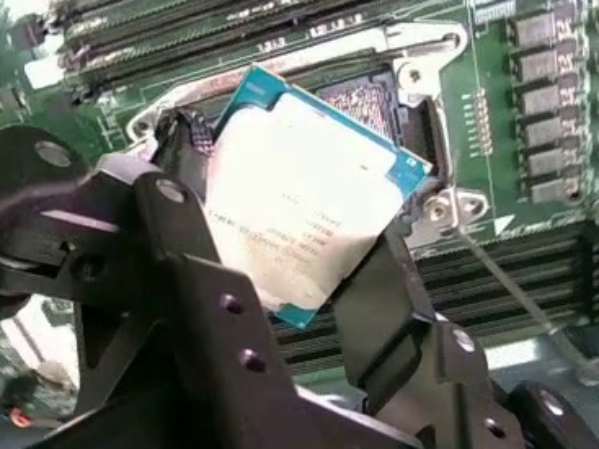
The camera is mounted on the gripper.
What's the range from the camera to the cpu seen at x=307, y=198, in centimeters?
14.9
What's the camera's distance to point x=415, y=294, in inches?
5.4
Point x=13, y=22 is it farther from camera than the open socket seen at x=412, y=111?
nope
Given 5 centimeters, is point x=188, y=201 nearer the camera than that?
nope
